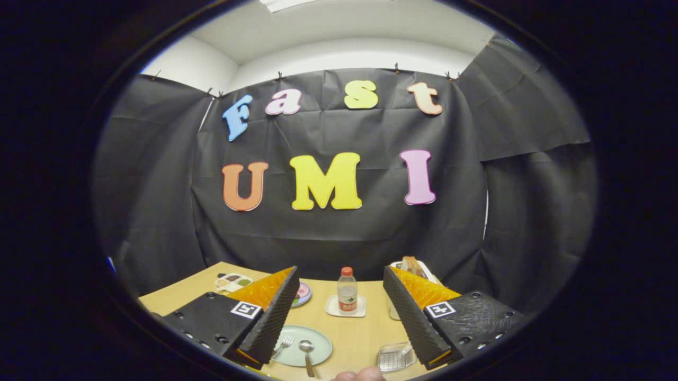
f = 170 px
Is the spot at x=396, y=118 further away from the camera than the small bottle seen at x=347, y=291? Yep.
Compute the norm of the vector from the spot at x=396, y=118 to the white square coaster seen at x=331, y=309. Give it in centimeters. From the spot at x=396, y=118 to the white square coaster seen at x=331, y=309 it is 101.8 centimeters.
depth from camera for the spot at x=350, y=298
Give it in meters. Seen from the camera, the spot at x=350, y=298 lies at a depth of 0.397 meters.
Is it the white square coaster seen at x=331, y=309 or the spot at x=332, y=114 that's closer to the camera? Weighing the white square coaster seen at x=331, y=309 against the spot at x=332, y=114 for camera distance, the nearer is the white square coaster seen at x=331, y=309.
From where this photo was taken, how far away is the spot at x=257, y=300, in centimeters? The camera sees the spot at x=257, y=300 at a depth of 7.6 centimeters.
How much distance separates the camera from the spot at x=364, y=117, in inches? The range from the camera to the spot at x=364, y=117 is 31.8 inches.
